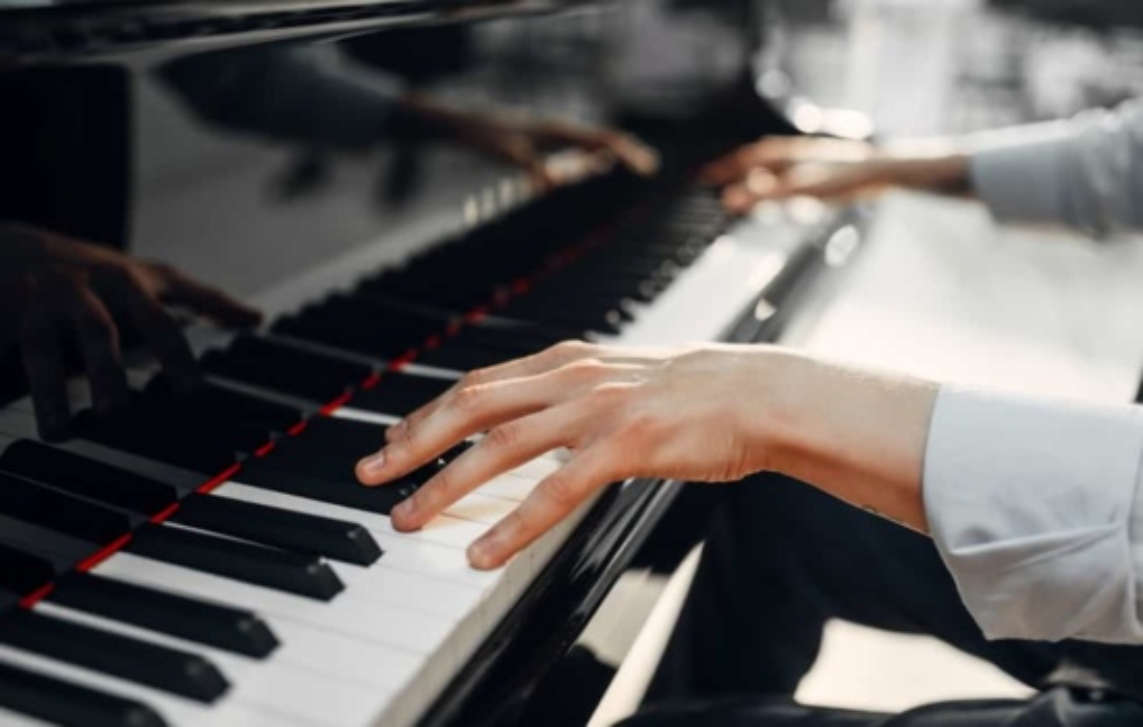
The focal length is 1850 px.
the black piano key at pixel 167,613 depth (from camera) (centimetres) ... 67.3
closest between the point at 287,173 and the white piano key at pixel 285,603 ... white piano key at pixel 285,603
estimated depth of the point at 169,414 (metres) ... 0.766
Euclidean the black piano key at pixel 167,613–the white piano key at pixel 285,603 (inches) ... 1.7
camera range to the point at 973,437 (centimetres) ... 74.3
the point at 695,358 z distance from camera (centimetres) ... 76.3
